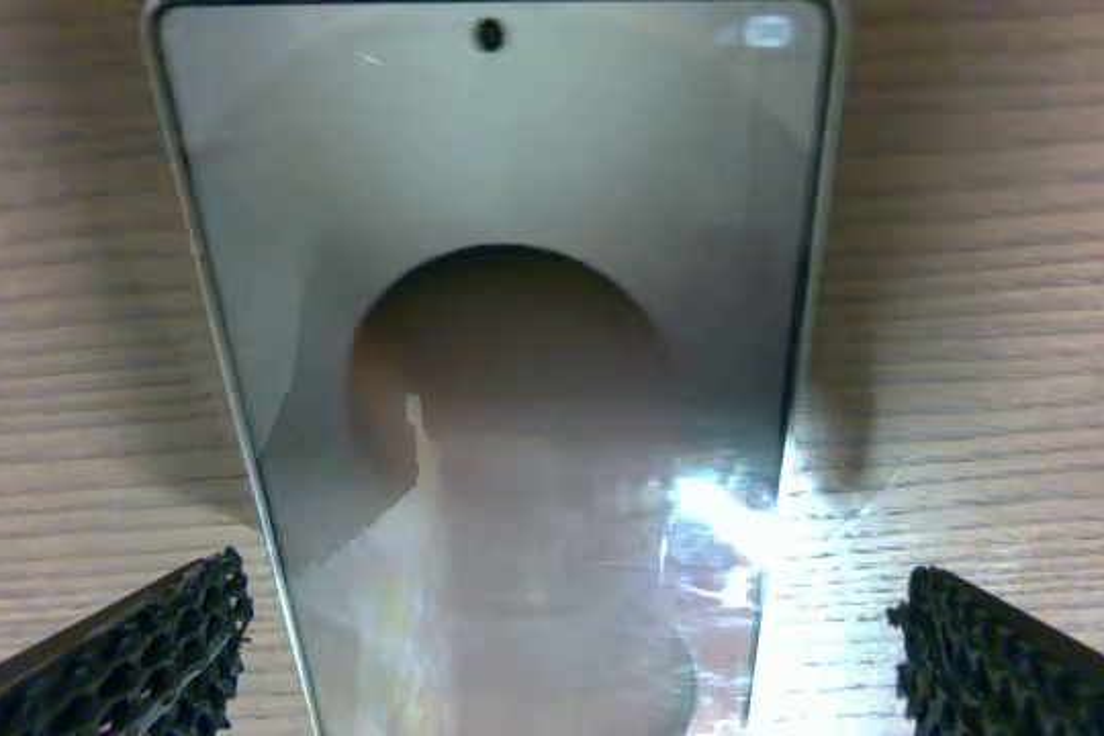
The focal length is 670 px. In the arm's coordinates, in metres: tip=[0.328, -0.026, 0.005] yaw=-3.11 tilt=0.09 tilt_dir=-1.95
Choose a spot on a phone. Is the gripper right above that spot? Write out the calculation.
Phone: at (501, 369)
Going straight down, the gripper lands at: (579, 541)
Error right in the image ≈ -0.011 m
Error up in the image ≈ 0.030 m
Image right, in the arm's axes = (cos(yaw), sin(yaw)) = (cos(-3.11), sin(-3.11)) = (-1.000, -0.032)
Image up, in the arm's axes = (-sin(yaw), cos(yaw)) = (0.032, -1.000)
Move = error right * image right + error up * image up = -0.011 * (-1.000, -0.032) + 0.030 * (0.032, -1.000) = (0.012, -0.030) m
Target = tip + move = (0.328, -0.026) + (0.012, -0.030) = (0.340, -0.056) m
Distance to move = sqrt(0.012^2 + (-0.030)^2) = 0.032 m
Lined up (within 0.02 m)? 0.032 >= 0.02, so no
